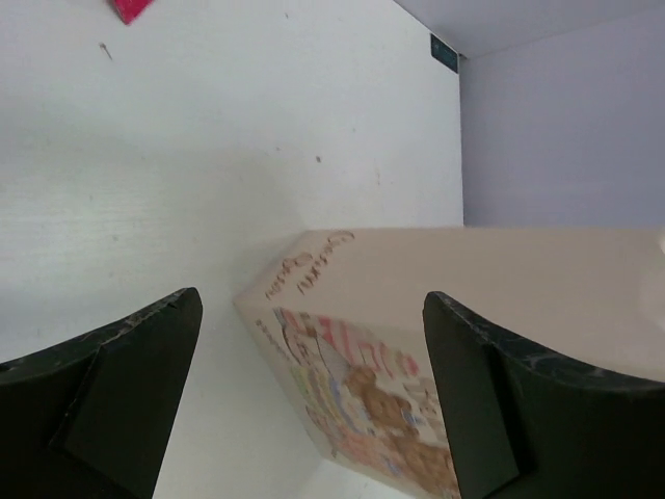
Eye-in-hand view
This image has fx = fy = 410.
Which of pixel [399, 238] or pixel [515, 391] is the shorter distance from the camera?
pixel [515, 391]
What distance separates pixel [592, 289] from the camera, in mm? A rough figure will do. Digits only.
207
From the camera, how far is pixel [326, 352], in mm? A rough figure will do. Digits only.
286
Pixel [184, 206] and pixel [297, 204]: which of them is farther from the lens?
pixel [297, 204]
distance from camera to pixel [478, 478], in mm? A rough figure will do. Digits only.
97
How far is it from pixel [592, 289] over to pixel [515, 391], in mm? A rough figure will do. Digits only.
164
